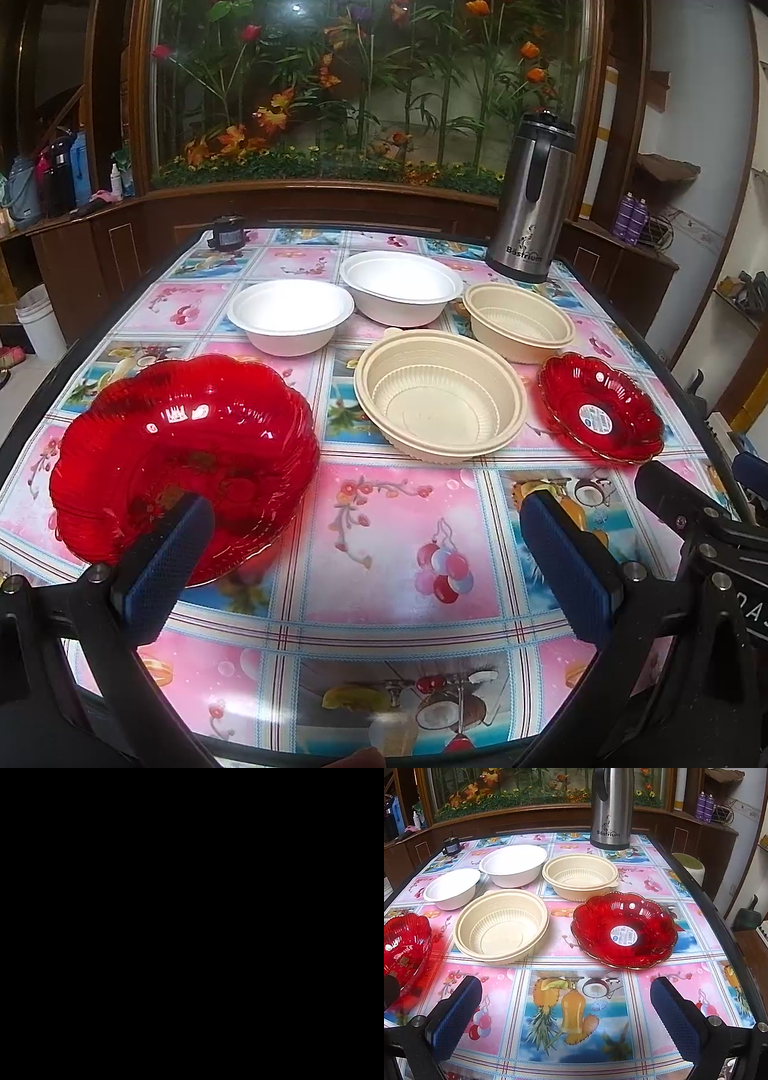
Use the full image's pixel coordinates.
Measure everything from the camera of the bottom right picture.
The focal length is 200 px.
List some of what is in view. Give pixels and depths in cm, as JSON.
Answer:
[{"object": "large red scalloped plate", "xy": [393, 947], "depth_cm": 26.5}, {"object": "steel thermos jug", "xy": [610, 796], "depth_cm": 45.5}, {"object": "sticker", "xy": [623, 930], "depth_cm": 32.6}, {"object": "colourful fruit-print cloth", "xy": [569, 1008], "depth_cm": 23.0}, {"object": "smaller beige bowl", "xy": [578, 875], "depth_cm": 44.2}, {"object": "big beige bowl", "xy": [501, 924], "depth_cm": 33.4}]

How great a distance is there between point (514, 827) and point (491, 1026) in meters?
1.352

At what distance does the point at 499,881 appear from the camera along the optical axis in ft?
1.258

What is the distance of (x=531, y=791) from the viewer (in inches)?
45.69

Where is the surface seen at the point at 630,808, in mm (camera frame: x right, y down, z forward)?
(157, -325, 494)

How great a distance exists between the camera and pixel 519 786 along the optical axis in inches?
44.40

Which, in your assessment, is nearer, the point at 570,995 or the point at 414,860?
the point at 570,995

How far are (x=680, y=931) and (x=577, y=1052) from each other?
25.7cm

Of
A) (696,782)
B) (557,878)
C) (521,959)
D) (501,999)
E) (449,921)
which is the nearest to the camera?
(501,999)

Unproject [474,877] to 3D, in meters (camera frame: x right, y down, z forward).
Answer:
(-0.210, -0.097, 0.381)

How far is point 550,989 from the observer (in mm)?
250

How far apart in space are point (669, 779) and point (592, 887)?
4.353 ft

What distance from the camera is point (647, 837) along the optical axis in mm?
655

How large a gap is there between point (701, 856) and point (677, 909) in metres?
1.232

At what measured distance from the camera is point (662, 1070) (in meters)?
0.162

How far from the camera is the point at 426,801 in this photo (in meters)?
1.007

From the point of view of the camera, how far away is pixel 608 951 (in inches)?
11.51

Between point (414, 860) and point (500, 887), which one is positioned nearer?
point (500, 887)
